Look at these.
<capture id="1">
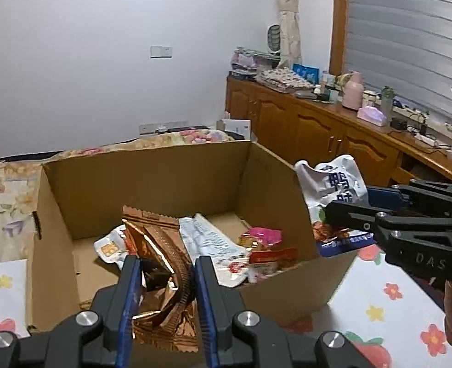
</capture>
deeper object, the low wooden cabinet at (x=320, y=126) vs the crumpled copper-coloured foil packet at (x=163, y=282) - The low wooden cabinet
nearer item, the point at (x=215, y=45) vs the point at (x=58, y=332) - The point at (x=58, y=332)
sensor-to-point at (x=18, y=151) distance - 1.59m
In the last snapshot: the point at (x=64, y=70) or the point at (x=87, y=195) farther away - The point at (x=64, y=70)
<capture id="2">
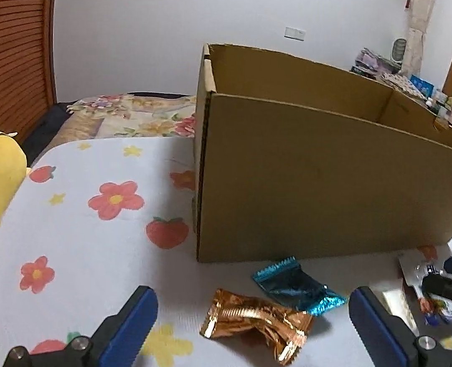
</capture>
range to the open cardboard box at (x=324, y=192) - 0.14m
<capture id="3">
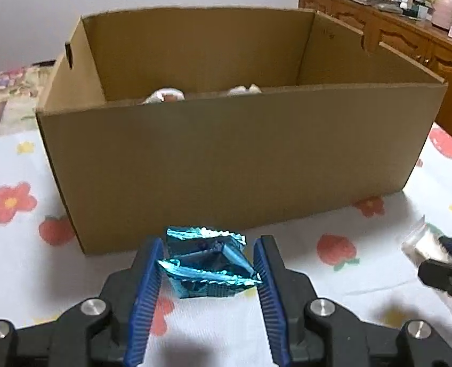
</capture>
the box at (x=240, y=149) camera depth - 0.19m
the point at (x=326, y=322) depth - 0.07m
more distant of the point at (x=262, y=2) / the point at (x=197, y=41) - The point at (x=262, y=2)
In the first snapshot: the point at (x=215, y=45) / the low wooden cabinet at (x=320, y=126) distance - 1.10m
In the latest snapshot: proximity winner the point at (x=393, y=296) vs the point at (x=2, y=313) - The point at (x=2, y=313)
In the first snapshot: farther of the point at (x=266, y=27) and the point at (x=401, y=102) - The point at (x=266, y=27)
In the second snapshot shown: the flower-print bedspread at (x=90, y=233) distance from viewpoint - 0.19m
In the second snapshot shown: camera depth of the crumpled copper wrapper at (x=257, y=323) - 0.13m
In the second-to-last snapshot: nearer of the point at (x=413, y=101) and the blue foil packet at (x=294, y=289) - The blue foil packet at (x=294, y=289)
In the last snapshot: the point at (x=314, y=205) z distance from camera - 0.26m
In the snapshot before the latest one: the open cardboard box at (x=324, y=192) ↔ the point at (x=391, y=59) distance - 2.52m
